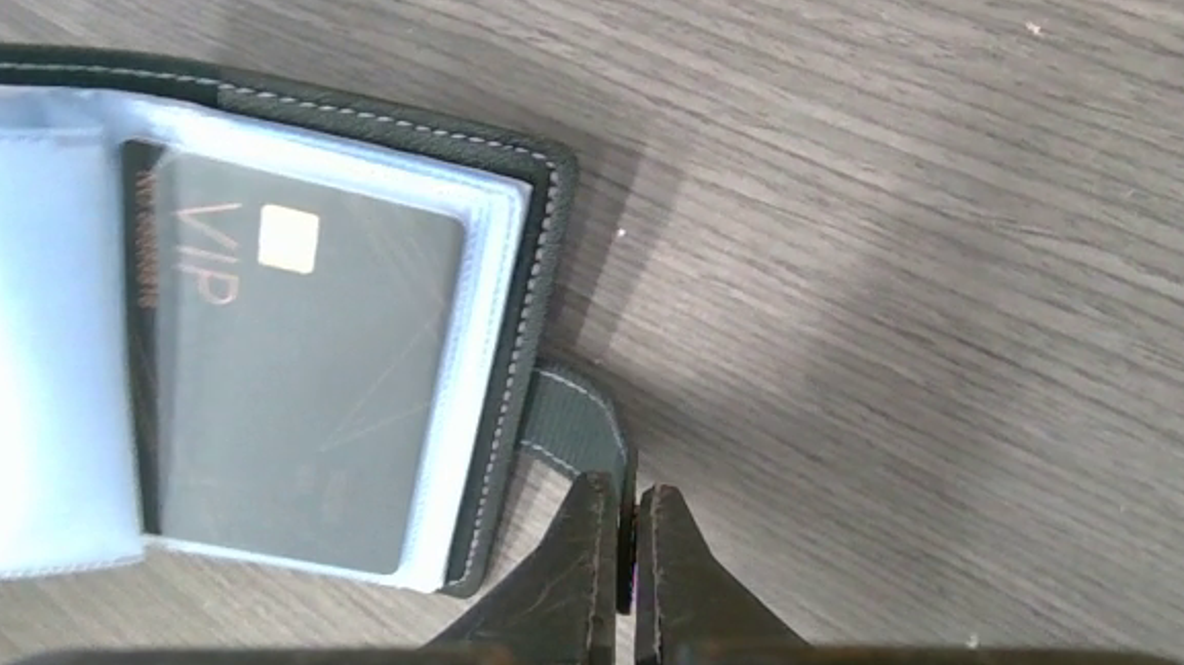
Prompt: More than 24 millimeters wide: is that true of the thin credit card?
Response: Yep.

Prompt: What is the distance between the camera and the thin credit card? Use a full sentence.
Response: Relative to the camera, the thin credit card sits at a depth of 148 millimeters.

